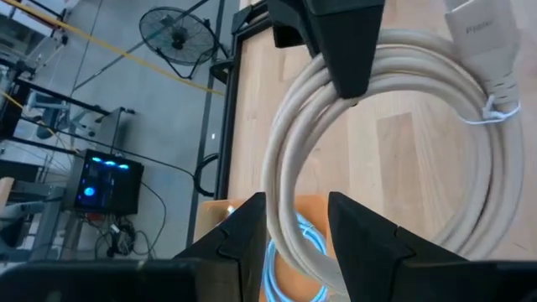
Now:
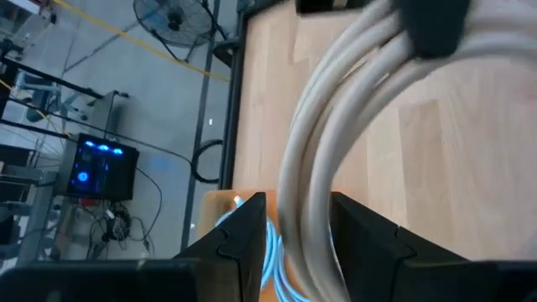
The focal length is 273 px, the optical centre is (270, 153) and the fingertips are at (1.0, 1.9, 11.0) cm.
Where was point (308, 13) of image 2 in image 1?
[284, 47]
